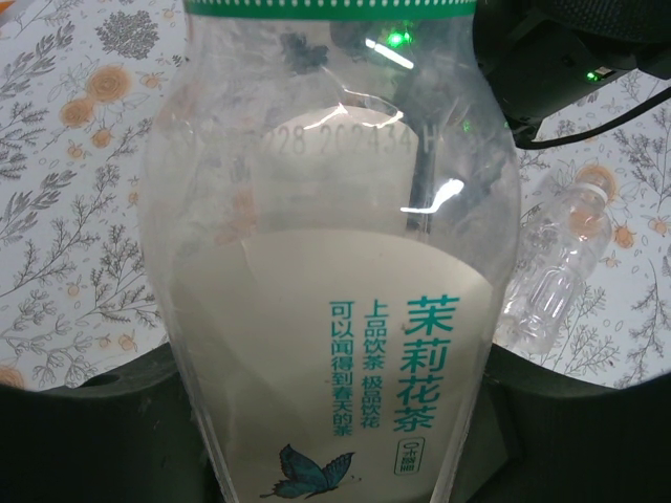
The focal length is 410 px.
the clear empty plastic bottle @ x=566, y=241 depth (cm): 37.9
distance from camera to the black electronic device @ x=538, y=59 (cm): 16.3
